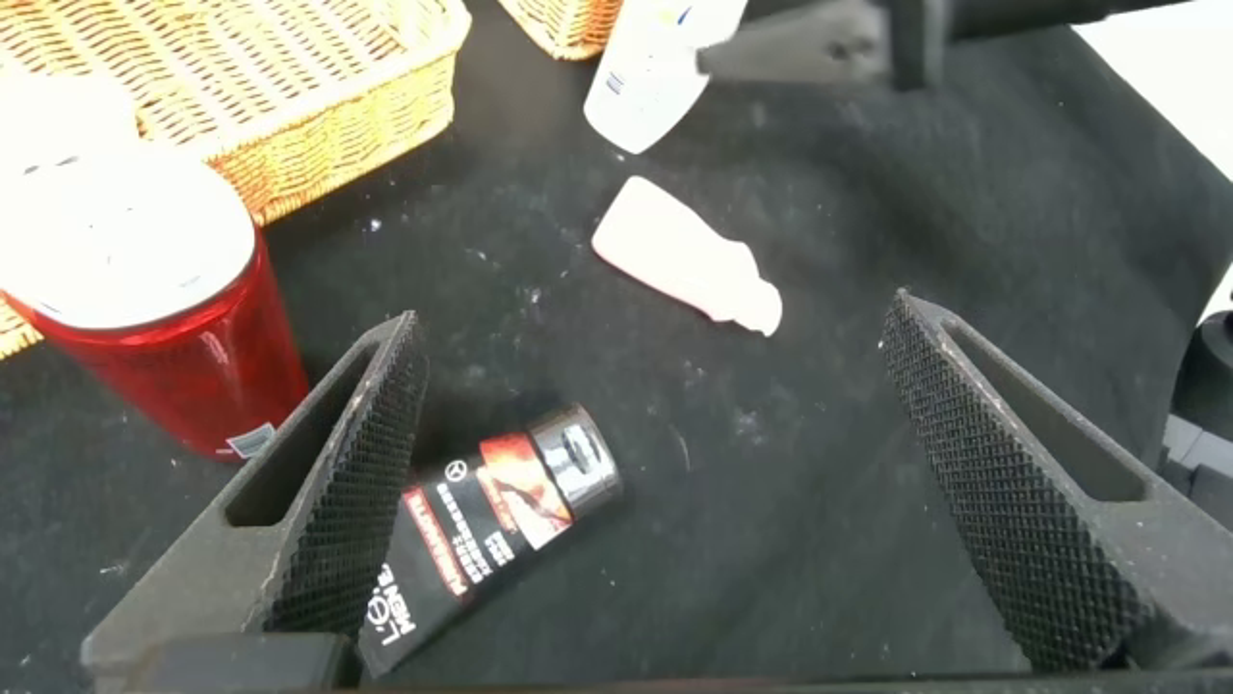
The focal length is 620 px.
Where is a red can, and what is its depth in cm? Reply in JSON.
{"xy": [139, 282], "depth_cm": 14.4}
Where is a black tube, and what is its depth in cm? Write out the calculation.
Pixel: (486, 509)
Edge pixels: (426, 475), (499, 570)
Size in the image = √((499 - 426)² + (570 - 475)²) = 120 px
Physical size ≈ 5.0 cm
Distance = focal length · physical size / size in the image = 620 · 5.0 / 120 = 25.8 cm
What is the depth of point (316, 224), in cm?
31.8
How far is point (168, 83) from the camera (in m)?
0.31
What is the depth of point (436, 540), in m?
0.26
